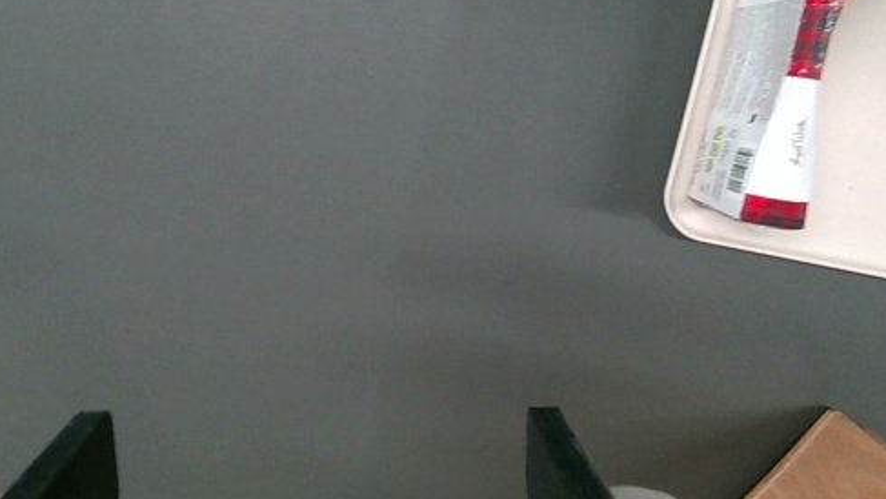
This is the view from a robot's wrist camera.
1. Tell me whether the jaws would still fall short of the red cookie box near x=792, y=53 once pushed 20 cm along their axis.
Yep
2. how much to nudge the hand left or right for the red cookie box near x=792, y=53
0.263 m to the right
